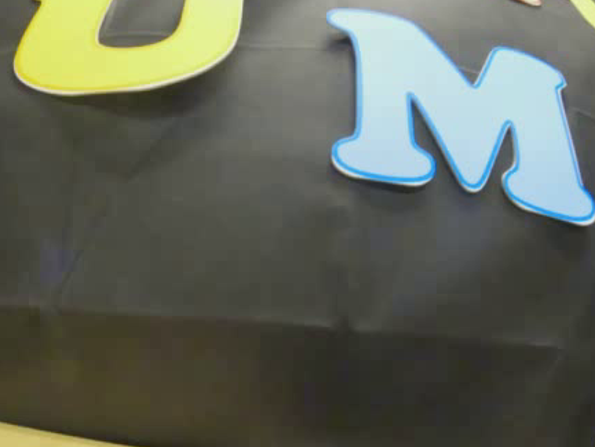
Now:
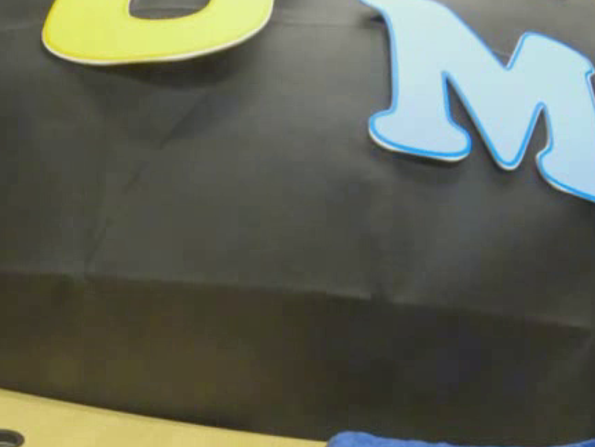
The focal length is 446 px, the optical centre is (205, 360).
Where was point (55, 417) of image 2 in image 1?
[29, 445]
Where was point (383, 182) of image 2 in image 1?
[347, 209]
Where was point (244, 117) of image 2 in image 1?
[209, 148]
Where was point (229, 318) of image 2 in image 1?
[195, 347]
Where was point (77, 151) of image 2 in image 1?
[47, 182]
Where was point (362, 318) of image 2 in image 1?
[326, 345]
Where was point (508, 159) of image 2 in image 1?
[473, 181]
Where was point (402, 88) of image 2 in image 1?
[367, 113]
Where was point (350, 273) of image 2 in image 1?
[313, 302]
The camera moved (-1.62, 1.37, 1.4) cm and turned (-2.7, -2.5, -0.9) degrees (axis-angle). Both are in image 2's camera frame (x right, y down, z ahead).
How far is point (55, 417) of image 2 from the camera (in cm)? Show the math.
In image 1: (29, 445)
Lens distortion: too large to triangulate
Estimated depth ≈ 53.8 cm
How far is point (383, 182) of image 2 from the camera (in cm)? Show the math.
In image 1: (347, 209)
Lens distortion: too large to triangulate
Estimated depth ≈ 44.7 cm
